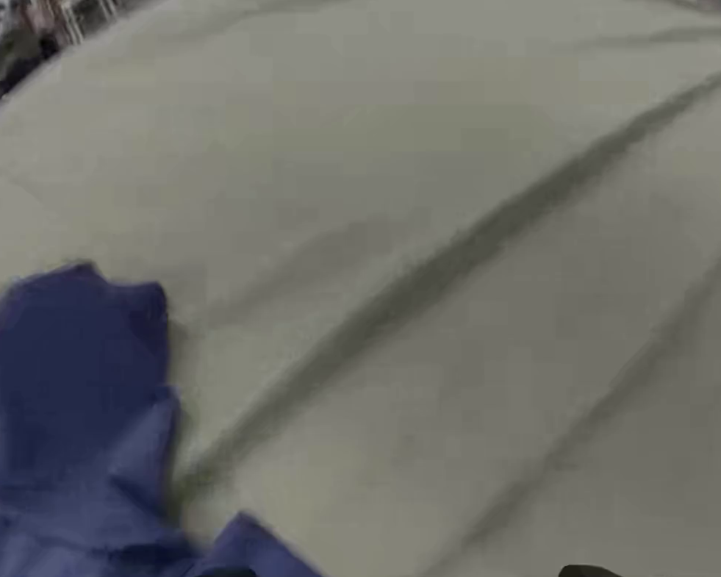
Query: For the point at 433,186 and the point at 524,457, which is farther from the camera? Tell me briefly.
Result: Farther: the point at 433,186
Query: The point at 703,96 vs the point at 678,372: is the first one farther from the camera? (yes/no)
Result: yes
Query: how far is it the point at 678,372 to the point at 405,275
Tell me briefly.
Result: It comes to 105mm.
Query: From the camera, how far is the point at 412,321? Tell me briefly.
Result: It's 135mm away.
